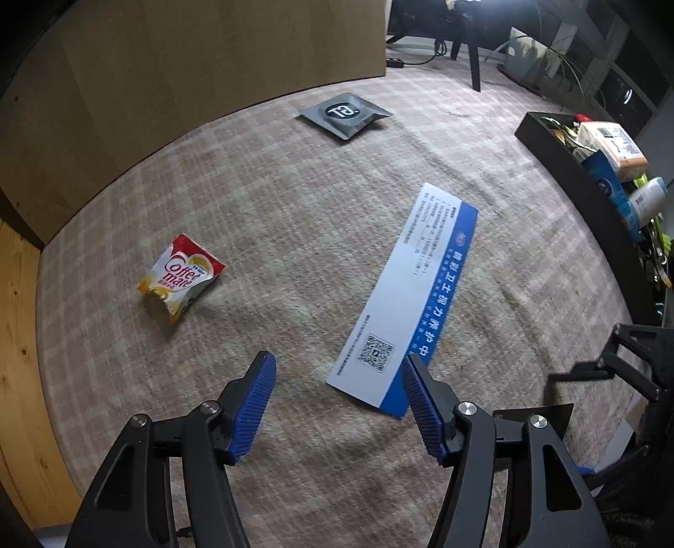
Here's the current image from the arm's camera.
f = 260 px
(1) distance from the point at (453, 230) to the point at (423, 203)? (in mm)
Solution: Approx. 35 mm
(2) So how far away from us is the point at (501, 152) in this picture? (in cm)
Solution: Approx. 24.7 cm
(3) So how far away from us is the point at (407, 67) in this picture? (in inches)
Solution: Approx. 12.7 in
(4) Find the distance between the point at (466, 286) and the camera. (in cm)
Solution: Approx. 18.2 cm
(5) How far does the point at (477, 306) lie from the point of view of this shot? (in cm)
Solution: Approx. 17.6 cm
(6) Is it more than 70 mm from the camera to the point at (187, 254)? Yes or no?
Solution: Yes
